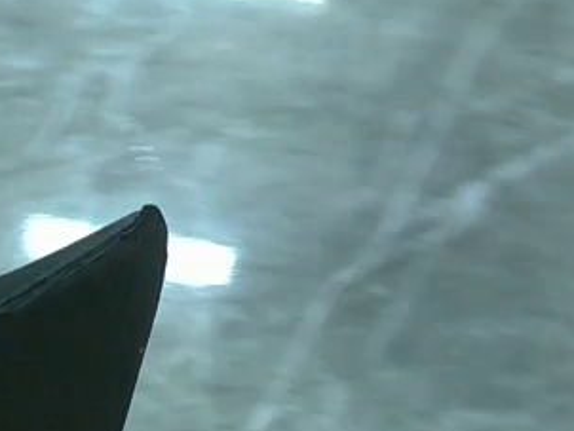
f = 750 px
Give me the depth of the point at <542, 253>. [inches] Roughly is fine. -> Around 12 inches.
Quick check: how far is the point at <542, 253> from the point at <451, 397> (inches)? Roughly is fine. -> Around 3 inches.
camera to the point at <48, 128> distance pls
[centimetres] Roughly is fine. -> Around 31 centimetres.
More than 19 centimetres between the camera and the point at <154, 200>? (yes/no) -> Yes.
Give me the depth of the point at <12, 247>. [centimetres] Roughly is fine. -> Around 32 centimetres.
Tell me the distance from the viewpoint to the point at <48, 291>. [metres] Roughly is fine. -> Around 0.11 metres.
